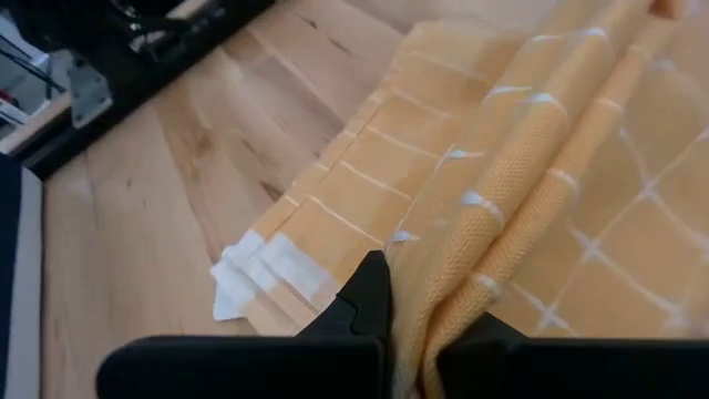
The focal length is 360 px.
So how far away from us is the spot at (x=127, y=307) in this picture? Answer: 0.260 meters
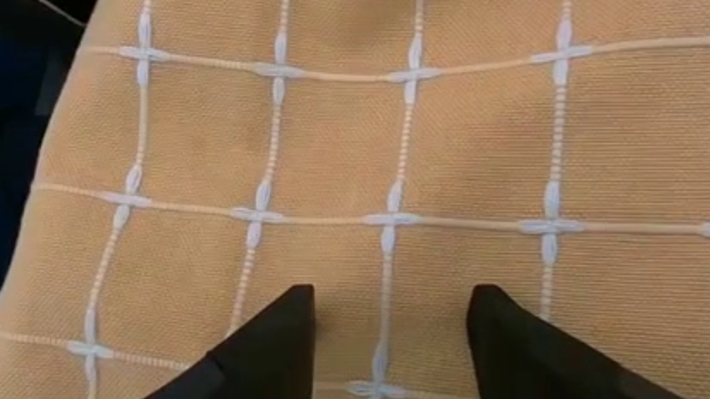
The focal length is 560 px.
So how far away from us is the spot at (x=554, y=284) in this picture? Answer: 0.107 meters
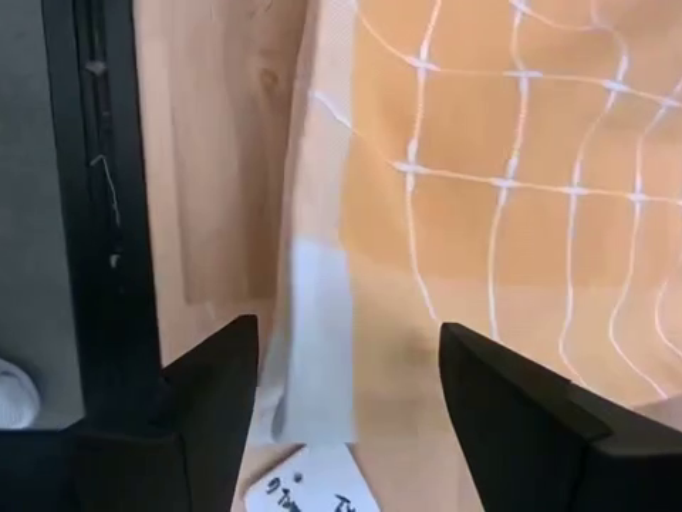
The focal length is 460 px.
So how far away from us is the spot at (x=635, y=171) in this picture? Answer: 0.189 meters
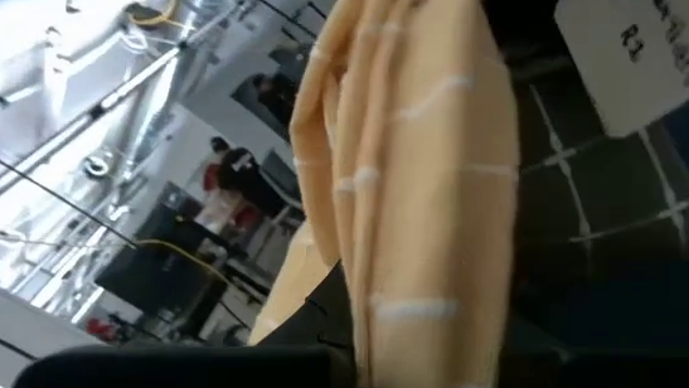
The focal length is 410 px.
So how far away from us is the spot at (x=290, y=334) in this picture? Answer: 0.061 meters
